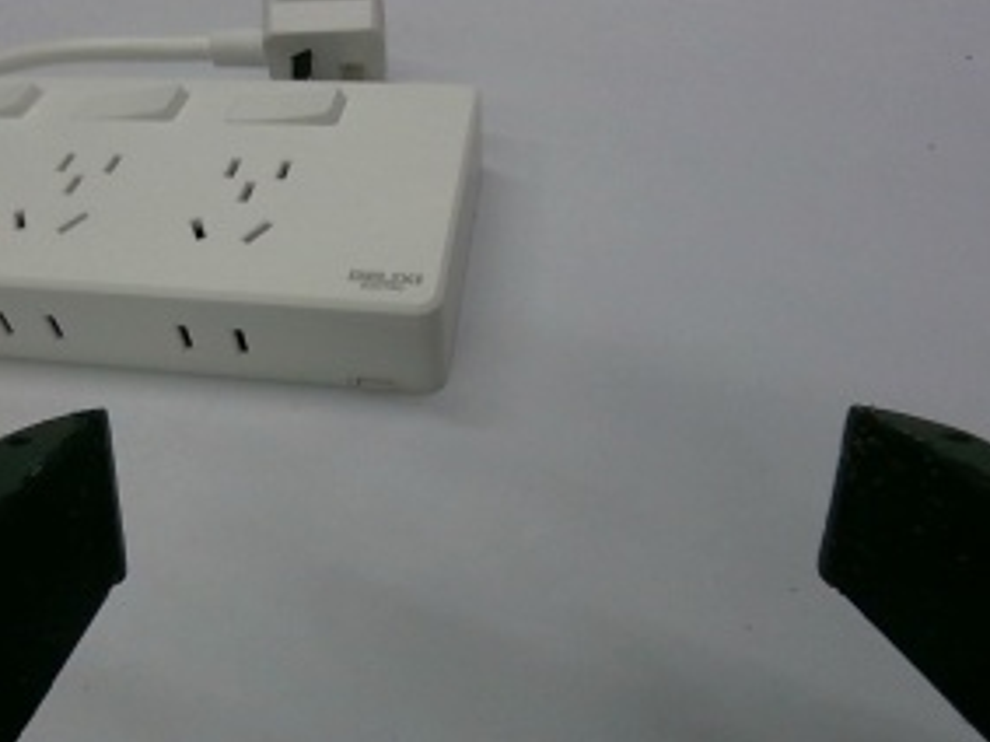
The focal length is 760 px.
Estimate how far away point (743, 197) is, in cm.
20.1
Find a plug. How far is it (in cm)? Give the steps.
Position in the image: (323, 15)
Edges: (267, 31), (383, 31)
Size in the image = 383 − 267 = 116 px
Actual size ≈ 3.3 cm
Depth = focal length × actual size / size in the image = 760 × 3.3 / 116 = 21.6 cm
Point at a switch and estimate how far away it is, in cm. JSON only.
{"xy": [313, 103], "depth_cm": 19.4}
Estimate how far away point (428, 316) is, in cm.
14.9
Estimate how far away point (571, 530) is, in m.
0.141
